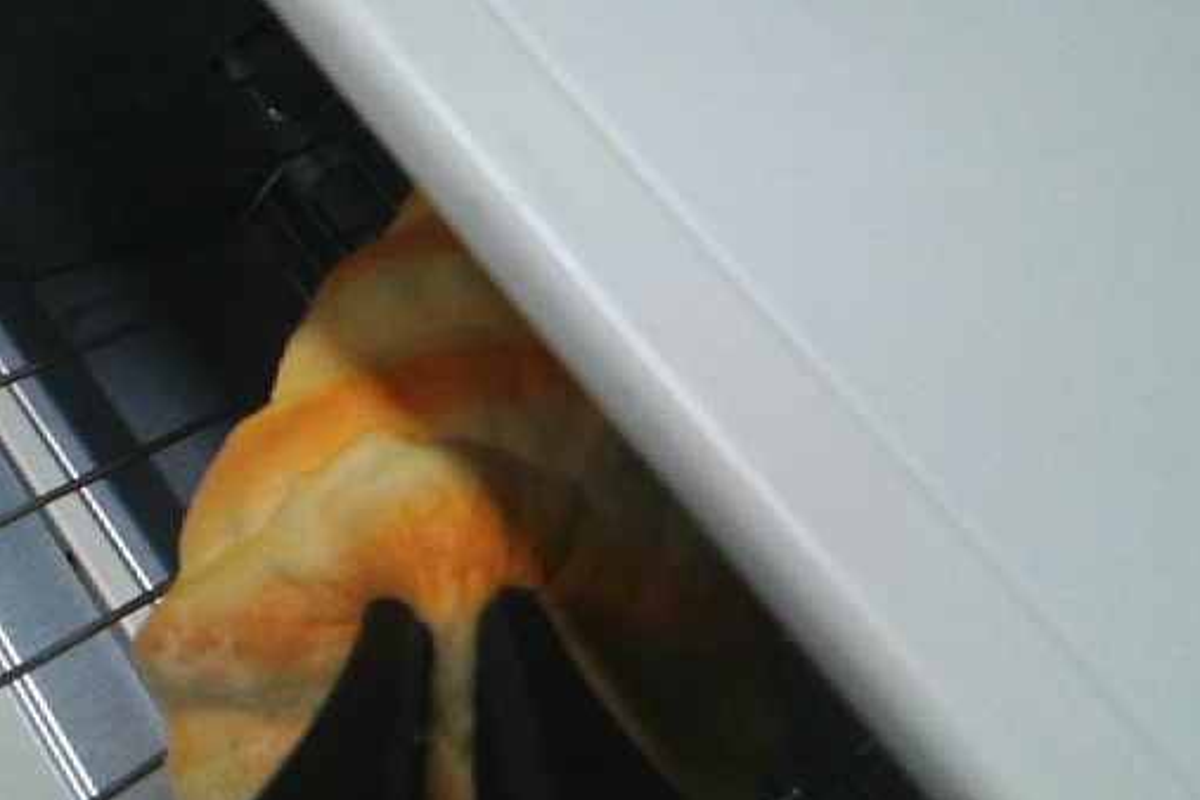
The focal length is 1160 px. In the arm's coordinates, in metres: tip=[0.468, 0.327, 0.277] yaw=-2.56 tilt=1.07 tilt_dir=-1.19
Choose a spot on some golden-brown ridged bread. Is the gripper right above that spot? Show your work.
Golden-brown ridged bread: at (429, 465)
Where the gripper would land: (467, 685)
Error right in the picture ≈ -0.007 m
Error up in the picture ≈ 0.019 m
Picture right, in the arm's axes = (cos(yaw), sin(yaw)) = (cos(-2.56), sin(-2.56)) = (-0.836, -0.549)
Picture up, in the arm's axes = (-sin(yaw), cos(yaw)) = (0.549, -0.836)
Move = error right × picture right + error up × picture up = -0.007 × (-0.836, -0.549) + 0.019 × (0.549, -0.836) = (0.016, -0.012) m
New position = tip + move = (0.468, 0.327) + (0.016, -0.012) = (0.484, 0.315) m
Distance to move = √(0.016² + (-0.012)²) = 0.02000 m
Lined up (within 0.02 m)? 0.02000 ≥ 0.02, so no
